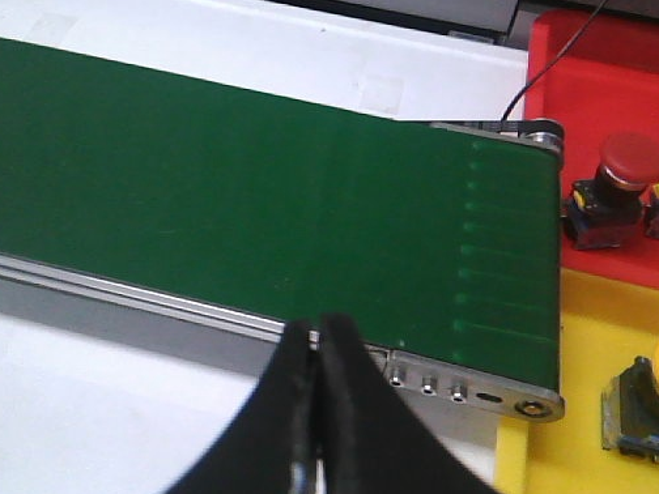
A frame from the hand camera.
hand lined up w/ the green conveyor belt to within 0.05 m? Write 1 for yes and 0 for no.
0
